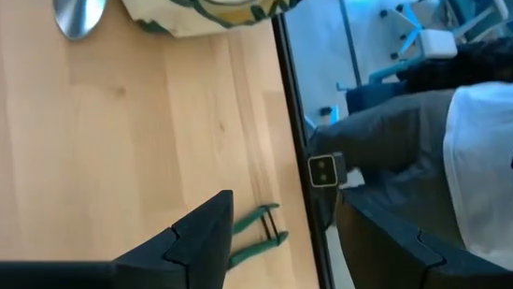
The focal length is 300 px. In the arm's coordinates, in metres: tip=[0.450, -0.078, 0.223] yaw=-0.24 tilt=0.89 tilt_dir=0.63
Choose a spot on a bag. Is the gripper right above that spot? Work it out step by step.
Bag: at (206, 2)
Where the gripper would land: (118, 226)
Gap right in the image ≈ 0.024 m
Gap up in the image ≈ 0.188 m
Image right, in the arm's axes = (cos(yaw), sin(yaw)) = (cos(-0.24), sin(-0.24)) = (0.971, -0.238)
Image up, in the arm's axes = (-sin(yaw), cos(yaw)) = (0.238, 0.971)
Move = gap right · image right + gap up · image up = 0.024 · (0.971, -0.238) + 0.188 · (0.238, 0.971) = (0.068, 0.177) m
Target = tip + move = (0.450, -0.078) + (0.068, 0.177) = (0.518, 0.099) m
Length of the move = √(0.068² + 0.177²) = 0.190 m
Lined up (within 0.02 m)? 0.190 ≥ 0.02, so no
